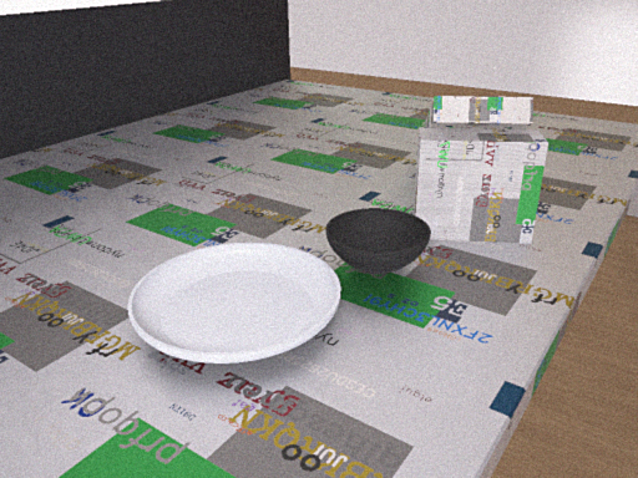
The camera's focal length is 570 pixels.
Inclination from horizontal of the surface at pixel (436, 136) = 2°
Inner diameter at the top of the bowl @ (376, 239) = 9 cm
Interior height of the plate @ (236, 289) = 2 cm
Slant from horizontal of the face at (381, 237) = 44°
